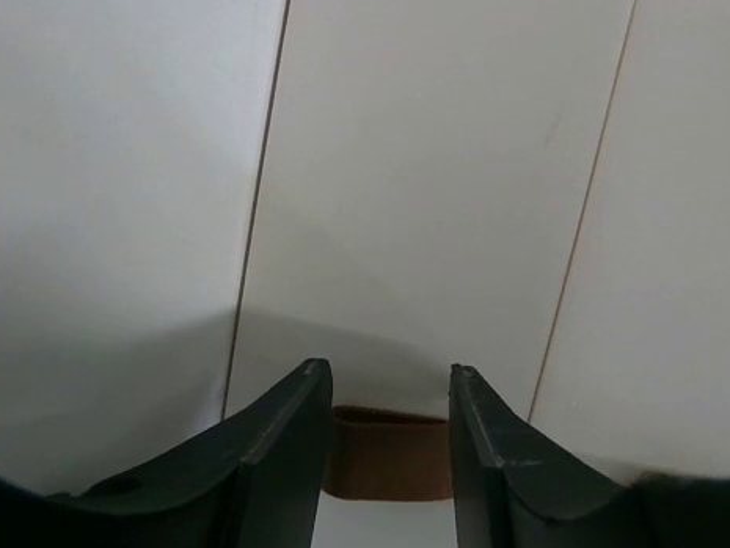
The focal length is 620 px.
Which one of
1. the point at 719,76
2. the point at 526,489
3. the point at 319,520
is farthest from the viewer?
the point at 319,520

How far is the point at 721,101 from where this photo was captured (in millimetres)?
137

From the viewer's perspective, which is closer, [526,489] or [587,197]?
[526,489]

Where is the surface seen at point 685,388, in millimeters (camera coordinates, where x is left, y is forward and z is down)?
(-79, 145, 28)

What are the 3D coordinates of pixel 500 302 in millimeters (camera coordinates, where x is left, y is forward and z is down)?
(-33, 147, 7)

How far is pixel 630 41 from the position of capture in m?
0.138

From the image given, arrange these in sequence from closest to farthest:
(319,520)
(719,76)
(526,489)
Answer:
(526,489) < (719,76) < (319,520)

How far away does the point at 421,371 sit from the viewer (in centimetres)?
15.1

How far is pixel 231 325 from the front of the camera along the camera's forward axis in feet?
0.511

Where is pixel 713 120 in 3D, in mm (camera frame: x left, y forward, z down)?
(-80, 138, -36)

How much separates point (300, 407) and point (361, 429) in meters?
0.040

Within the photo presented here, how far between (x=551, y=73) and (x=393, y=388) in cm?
8.3

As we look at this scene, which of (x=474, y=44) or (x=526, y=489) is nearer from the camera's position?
(x=526, y=489)

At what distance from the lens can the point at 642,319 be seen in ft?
0.473

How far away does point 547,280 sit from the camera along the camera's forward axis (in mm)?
146

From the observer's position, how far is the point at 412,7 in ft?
0.465

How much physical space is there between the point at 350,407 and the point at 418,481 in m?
0.025

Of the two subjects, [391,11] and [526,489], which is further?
[391,11]

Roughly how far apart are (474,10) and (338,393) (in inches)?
3.77

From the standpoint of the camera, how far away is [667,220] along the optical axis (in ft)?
0.463

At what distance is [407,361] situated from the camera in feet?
0.497

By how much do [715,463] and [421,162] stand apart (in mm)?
105

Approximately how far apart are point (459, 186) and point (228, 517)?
0.322 feet
